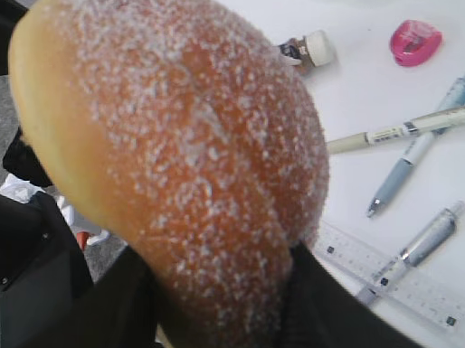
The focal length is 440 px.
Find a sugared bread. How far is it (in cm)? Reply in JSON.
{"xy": [178, 140], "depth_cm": 8.4}
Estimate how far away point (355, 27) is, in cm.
46.1
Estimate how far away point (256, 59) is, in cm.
9.7
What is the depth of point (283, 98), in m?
0.098
